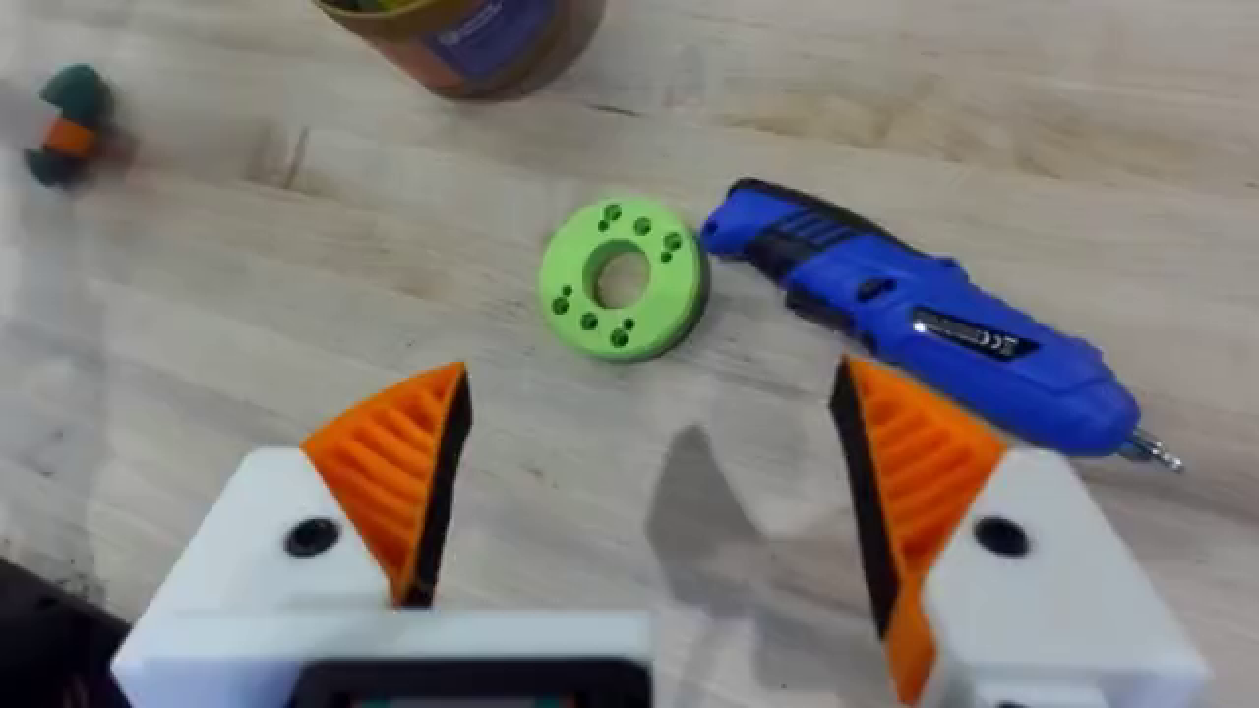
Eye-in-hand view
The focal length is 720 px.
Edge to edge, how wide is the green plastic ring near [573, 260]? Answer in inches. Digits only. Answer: 3.5
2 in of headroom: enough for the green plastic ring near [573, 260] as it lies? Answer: yes
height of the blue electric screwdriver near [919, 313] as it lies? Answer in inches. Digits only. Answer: 1.7
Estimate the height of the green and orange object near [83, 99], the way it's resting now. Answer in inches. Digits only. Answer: 1.2
